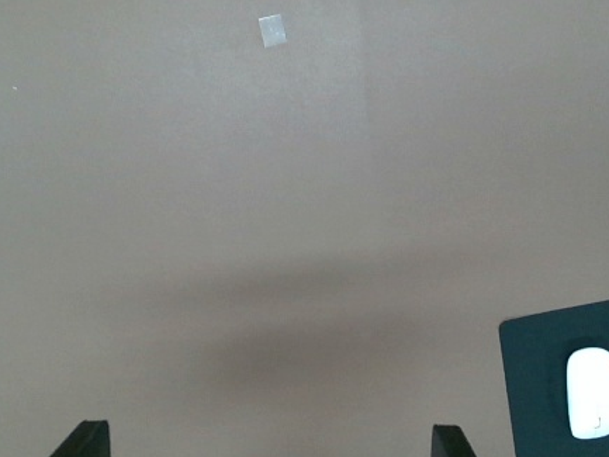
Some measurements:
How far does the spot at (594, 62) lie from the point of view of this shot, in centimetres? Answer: Looks like 57.7 cm.
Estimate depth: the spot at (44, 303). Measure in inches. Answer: It's roughly 24.3 in from the lens.
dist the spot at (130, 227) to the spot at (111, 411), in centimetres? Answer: approx 22.2 cm
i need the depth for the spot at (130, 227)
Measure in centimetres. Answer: Looks like 60.2 cm.
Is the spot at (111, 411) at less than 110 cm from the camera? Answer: Yes.
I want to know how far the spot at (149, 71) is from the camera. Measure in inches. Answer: Somewhere near 22.7 in.
